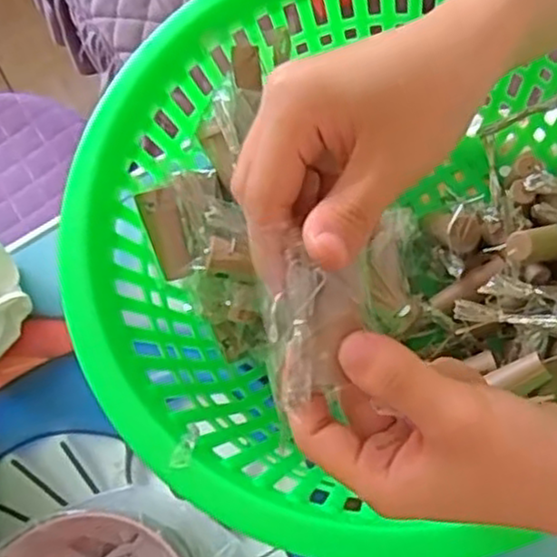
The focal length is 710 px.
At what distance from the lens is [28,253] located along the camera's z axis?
0.505 m

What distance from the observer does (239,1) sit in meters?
0.403

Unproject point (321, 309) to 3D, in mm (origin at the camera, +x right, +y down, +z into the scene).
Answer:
(16, 11, 253)

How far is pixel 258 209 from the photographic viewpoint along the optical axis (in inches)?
9.78

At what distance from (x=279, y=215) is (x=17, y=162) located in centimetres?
66.6

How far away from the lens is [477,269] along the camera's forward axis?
40.5 cm

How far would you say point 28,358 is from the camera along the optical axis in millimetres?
484

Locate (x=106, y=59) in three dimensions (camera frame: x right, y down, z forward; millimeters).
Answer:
(-152, -201, 672)

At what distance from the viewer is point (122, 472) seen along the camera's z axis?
45.5 centimetres

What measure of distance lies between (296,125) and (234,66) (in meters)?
0.197

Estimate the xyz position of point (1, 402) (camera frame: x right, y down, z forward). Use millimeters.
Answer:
(-168, 75, 479)

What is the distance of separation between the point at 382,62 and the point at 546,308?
7.84 inches

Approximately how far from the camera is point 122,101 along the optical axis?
1.285ft

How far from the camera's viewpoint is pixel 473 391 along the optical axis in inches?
9.54

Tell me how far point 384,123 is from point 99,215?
0.198 metres

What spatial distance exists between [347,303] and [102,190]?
0.608ft

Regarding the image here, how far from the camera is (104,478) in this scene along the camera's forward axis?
456mm
